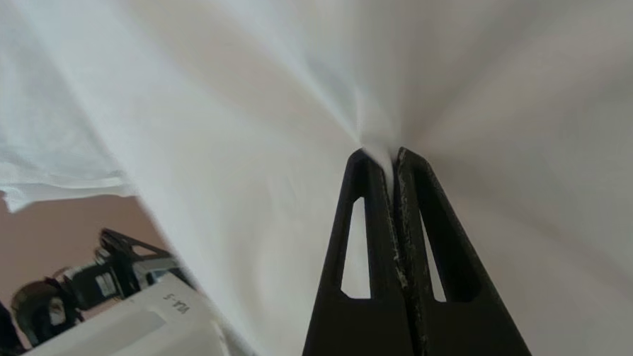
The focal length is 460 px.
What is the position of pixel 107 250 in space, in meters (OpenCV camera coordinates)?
(-0.366, 0.128, 0.841)

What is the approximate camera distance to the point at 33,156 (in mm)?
465

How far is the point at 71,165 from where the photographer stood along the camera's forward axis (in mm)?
475

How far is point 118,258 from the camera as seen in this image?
32.21 inches

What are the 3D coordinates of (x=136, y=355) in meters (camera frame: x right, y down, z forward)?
(-0.203, 0.201, 0.536)

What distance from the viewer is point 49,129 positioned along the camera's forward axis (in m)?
0.44

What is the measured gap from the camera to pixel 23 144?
1.476 ft

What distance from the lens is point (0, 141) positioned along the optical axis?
17.65 inches

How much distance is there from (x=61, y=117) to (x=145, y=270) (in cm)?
36.3

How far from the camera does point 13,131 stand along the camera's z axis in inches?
17.18

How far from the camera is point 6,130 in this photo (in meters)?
0.44

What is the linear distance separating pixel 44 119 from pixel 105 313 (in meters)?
0.30

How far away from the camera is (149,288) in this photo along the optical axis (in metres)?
0.67

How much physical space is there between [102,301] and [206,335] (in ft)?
1.16

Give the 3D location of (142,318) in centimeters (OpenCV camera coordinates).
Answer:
(-22.0, 17.9, 60.4)
